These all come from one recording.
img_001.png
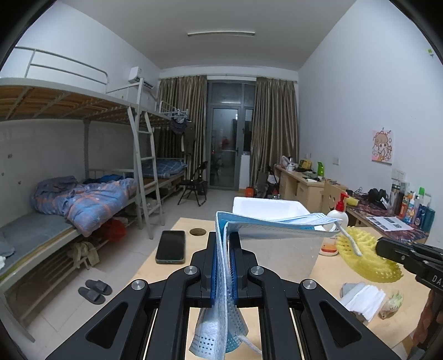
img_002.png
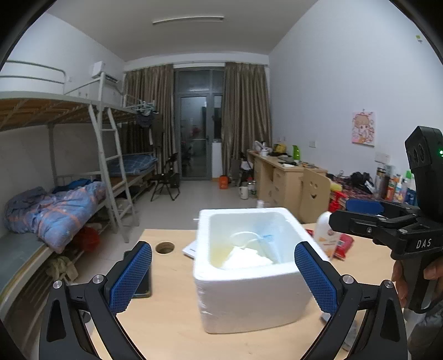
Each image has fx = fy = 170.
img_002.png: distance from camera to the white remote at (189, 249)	0.43 m.
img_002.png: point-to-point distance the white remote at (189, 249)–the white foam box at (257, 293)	0.29 m.
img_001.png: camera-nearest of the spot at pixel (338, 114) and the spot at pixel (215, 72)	The spot at pixel (338, 114).
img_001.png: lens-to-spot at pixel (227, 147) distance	3.86 m.
